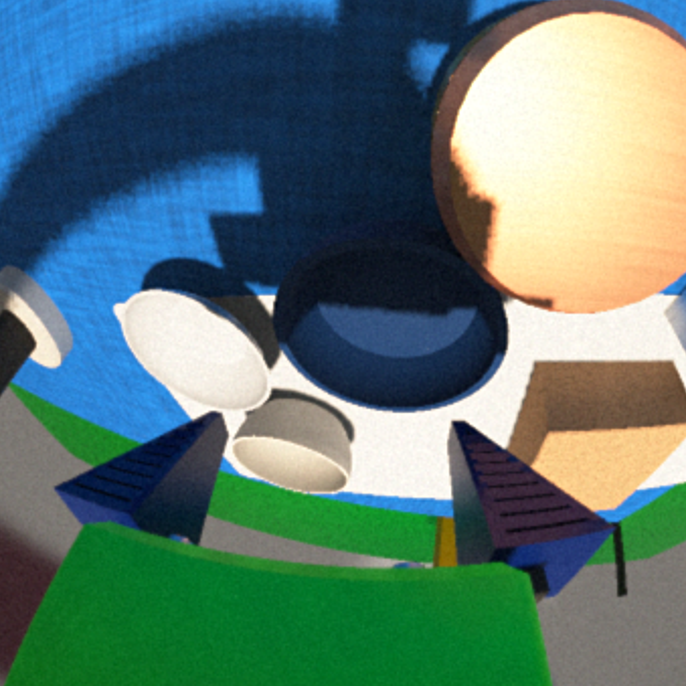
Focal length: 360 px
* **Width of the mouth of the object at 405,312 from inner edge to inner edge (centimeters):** 7.5 cm
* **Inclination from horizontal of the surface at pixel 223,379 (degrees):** 39 degrees
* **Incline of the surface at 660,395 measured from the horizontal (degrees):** 90 degrees
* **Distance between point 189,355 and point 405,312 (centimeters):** 12.0 cm
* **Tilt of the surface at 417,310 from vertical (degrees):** 90 degrees
